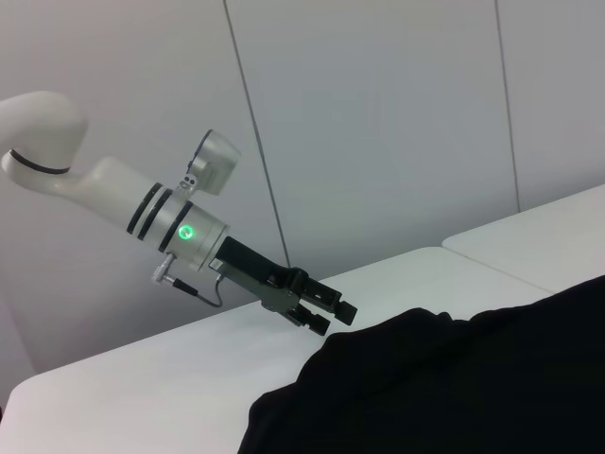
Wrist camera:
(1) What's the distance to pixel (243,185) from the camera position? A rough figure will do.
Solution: 84 cm
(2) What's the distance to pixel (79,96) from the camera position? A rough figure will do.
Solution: 76 cm
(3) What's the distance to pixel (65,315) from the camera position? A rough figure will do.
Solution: 82 cm
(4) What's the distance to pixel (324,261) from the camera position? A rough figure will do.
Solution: 90 cm
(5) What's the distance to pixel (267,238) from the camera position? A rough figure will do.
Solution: 87 cm
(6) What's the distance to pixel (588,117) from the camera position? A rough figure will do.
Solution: 94 cm
